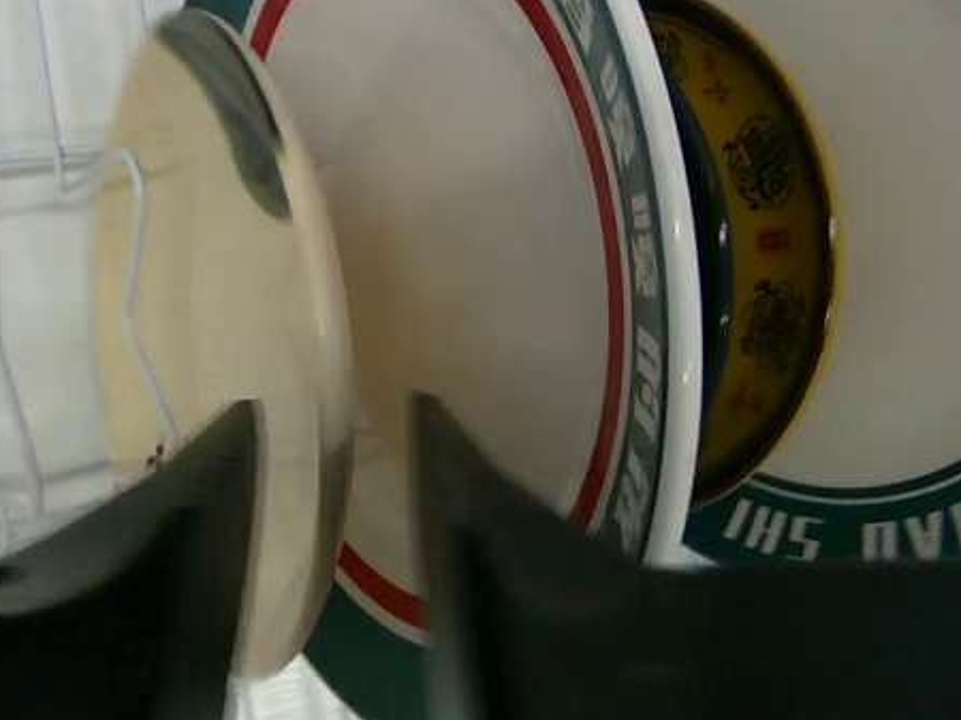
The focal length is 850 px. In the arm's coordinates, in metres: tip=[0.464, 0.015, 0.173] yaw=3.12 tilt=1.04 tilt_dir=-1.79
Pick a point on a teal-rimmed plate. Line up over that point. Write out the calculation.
Teal-rimmed plate: pixel (468, 257)
Where the gripper would land: (335, 416)
Gap right in the image: about 0.026 m
Gap up in the image: about 0.029 m
Image right, in the arm's axes = (cos(yaw), sin(yaw)) = (cos(3.12), sin(3.12)) = (-1.000, 0.022)
Image up, in the arm's axes = (-sin(yaw), cos(yaw)) = (-0.022, -1.000)
Move = gap right * image right + gap up * image up = 0.026 * (-1.000, 0.022) + 0.029 * (-0.022, -1.000) = (-0.027, -0.028) m
Goal = tip + move = (0.464, 0.015) + (-0.027, -0.028) = (0.437, -0.013) m
Distance to move = sqrt((-0.027)^2 + (-0.028)^2) = 0.039 m
Lined up to begin with (within 0.02 m)? 0.039 >= 0.02, so no
